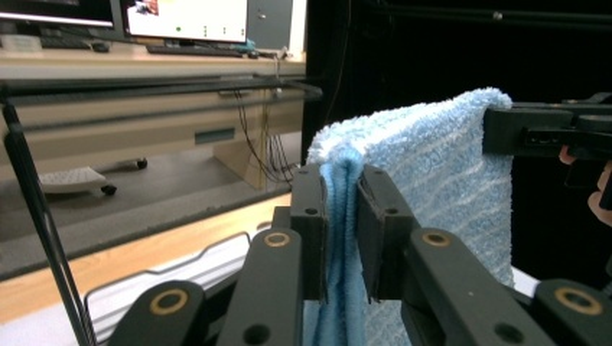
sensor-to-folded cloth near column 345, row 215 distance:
3.8 in.
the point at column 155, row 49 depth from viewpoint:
55.0 in.
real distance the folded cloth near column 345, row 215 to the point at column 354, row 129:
1.4 in.
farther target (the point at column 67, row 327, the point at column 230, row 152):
The point at column 230, row 152.
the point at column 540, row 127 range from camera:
6.3 in.
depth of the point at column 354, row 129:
4.5 in.
